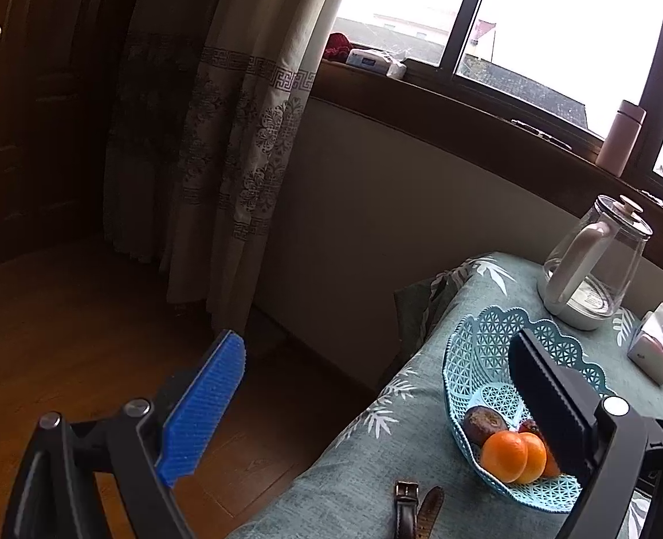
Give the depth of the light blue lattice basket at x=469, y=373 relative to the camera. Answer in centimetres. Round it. 31 cm
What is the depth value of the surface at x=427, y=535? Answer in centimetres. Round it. 18 cm
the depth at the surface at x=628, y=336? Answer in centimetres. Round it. 45 cm
